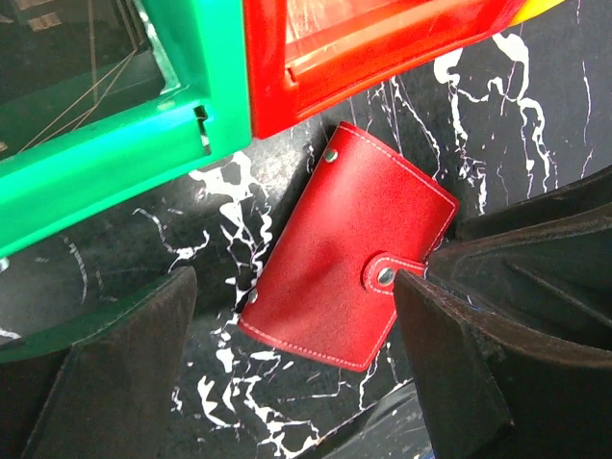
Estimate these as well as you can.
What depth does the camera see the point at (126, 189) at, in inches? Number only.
4.6

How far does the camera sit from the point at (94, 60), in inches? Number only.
4.9

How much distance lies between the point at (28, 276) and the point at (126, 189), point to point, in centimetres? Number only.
6.5

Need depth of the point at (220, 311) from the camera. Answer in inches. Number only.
7.1

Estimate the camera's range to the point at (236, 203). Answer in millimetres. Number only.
169

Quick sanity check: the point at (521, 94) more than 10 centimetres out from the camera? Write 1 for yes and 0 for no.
1

